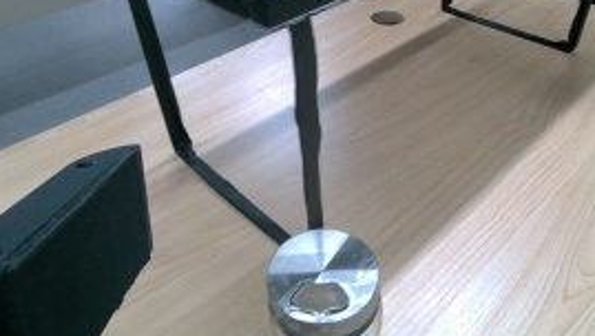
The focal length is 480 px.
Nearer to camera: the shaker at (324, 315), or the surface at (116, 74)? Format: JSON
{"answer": "shaker at (324, 315)"}
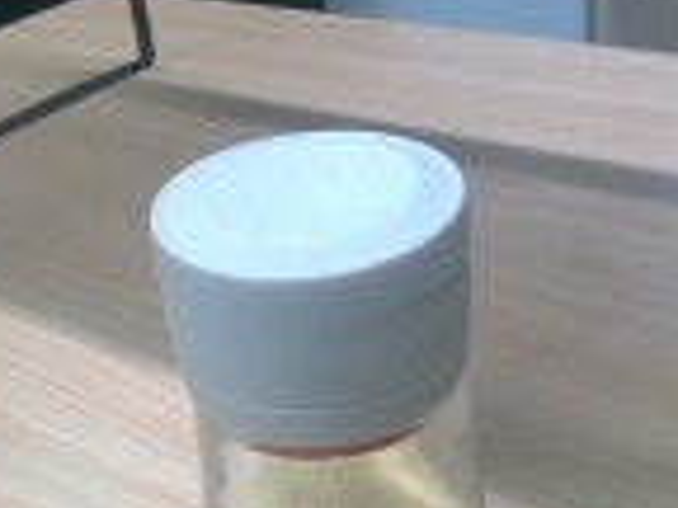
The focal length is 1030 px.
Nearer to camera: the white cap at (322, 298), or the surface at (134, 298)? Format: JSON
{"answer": "white cap at (322, 298)"}
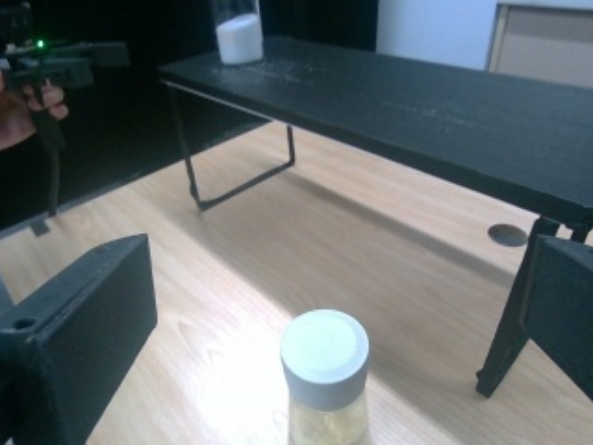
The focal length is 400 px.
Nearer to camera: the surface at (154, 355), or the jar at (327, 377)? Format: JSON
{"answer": "jar at (327, 377)"}
